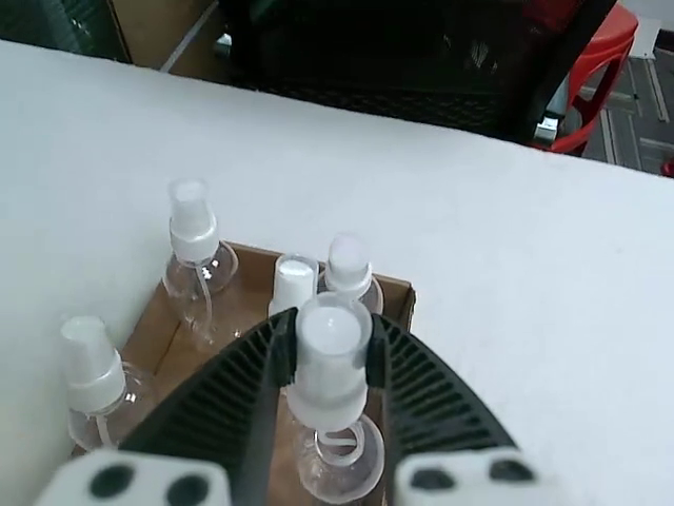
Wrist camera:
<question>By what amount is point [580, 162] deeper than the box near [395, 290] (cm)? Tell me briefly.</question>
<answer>Estimated 16.1 centimeters.</answer>
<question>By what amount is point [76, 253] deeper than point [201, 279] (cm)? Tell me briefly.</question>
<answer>Estimated 11.3 centimeters.</answer>
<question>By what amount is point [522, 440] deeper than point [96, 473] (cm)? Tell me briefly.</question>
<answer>Estimated 25.4 centimeters.</answer>
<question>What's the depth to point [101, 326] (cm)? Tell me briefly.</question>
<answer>I'd estimate 18.7 centimeters.</answer>
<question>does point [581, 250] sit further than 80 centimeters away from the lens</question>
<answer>nope</answer>
